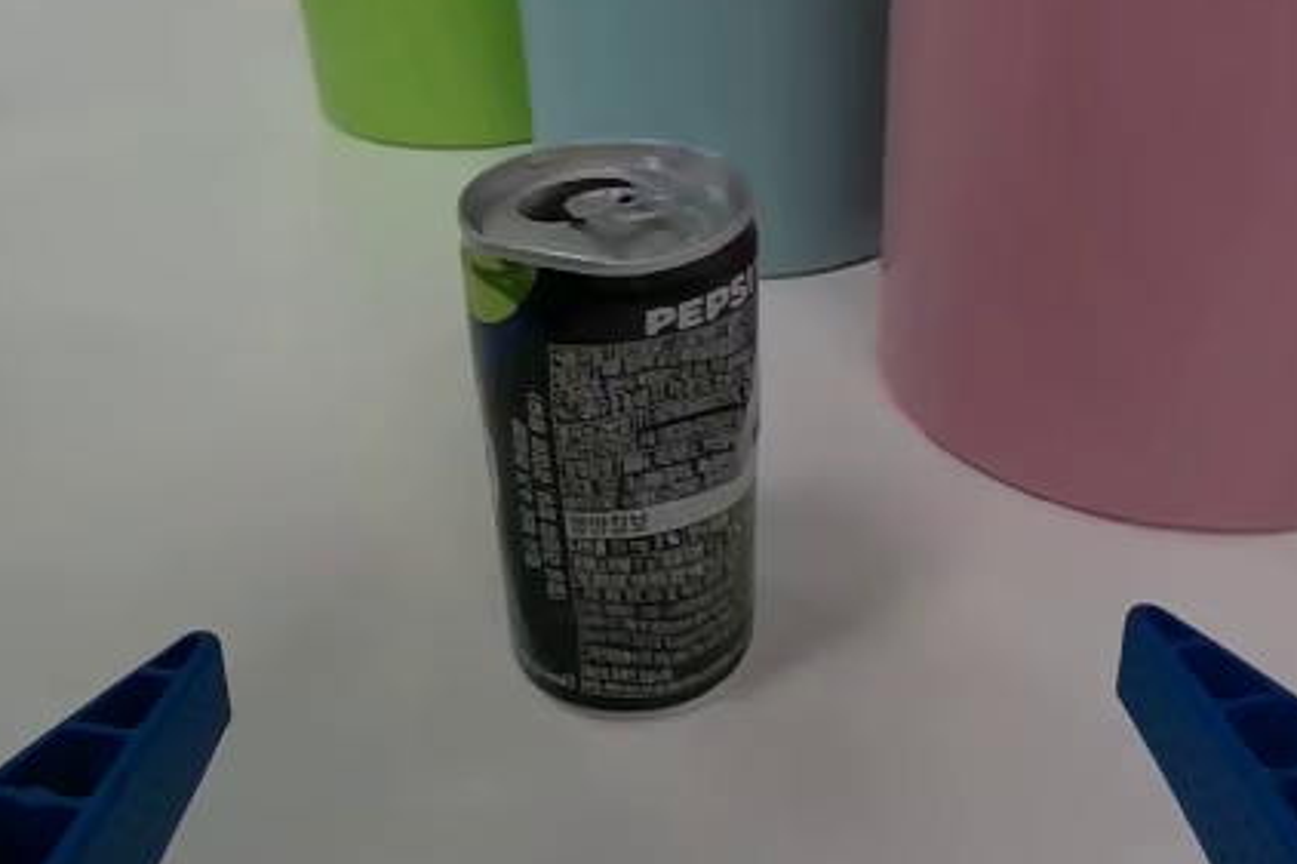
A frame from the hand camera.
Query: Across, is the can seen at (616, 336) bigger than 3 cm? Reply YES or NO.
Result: YES
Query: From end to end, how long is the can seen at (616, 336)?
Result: 11 cm
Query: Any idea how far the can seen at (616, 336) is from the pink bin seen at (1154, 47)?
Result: 13 cm
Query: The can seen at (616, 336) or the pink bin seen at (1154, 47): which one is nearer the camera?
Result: The can
